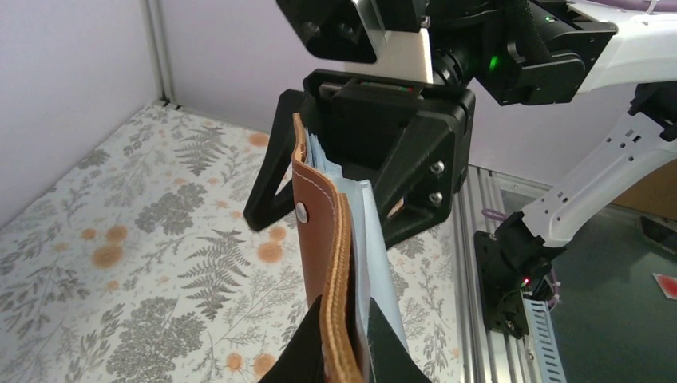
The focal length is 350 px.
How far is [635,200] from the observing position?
0.802 m

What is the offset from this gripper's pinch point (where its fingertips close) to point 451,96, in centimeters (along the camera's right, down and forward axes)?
(5.3, -8.1, 7.5)

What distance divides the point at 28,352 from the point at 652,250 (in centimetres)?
110.2

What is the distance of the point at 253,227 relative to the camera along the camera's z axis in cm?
17.9

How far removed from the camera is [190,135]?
0.726 metres

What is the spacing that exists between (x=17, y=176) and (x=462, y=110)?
0.649m

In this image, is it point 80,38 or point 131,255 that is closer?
point 131,255

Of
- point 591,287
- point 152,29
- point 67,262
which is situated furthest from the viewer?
point 152,29

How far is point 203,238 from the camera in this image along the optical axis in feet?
1.841

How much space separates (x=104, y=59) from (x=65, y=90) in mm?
98

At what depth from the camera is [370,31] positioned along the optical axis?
0.153 meters

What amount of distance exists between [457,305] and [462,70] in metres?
0.452

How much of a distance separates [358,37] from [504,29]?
12.3 centimetres

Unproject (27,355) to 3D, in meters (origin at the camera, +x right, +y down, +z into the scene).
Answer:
(-0.371, 0.196, 0.407)

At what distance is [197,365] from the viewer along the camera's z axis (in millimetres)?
434

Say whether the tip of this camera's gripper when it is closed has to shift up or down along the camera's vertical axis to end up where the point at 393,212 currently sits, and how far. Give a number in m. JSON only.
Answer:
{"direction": "up", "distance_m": 0.022}

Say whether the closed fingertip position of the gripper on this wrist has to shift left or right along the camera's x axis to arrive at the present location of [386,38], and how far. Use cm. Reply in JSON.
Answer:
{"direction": "right", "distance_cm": 2.1}

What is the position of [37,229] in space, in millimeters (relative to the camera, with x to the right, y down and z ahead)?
(-457, 59, 516)

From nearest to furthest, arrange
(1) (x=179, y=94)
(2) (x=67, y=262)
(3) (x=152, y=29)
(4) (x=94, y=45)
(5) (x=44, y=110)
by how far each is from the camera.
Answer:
(2) (x=67, y=262) → (5) (x=44, y=110) → (4) (x=94, y=45) → (3) (x=152, y=29) → (1) (x=179, y=94)

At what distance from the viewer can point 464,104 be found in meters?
0.165

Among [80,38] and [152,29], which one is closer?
[80,38]

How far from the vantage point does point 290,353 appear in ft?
0.201

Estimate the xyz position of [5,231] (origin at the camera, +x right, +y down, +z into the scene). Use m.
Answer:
(-0.492, 0.061, 0.504)

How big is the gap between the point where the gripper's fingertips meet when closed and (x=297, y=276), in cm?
46.7

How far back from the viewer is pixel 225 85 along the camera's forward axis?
79.3cm

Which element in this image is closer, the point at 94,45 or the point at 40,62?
the point at 40,62

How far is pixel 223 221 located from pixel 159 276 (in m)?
0.131
